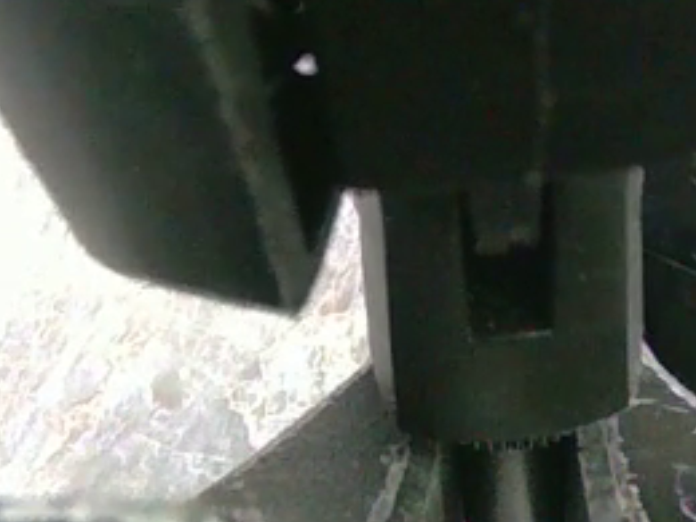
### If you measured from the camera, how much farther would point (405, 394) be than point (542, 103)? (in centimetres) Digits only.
3.3

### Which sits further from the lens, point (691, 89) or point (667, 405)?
point (667, 405)

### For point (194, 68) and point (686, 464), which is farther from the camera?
point (686, 464)

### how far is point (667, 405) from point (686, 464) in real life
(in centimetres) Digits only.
1.3

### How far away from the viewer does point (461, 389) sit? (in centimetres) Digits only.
9.1

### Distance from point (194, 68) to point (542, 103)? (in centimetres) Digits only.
1.8

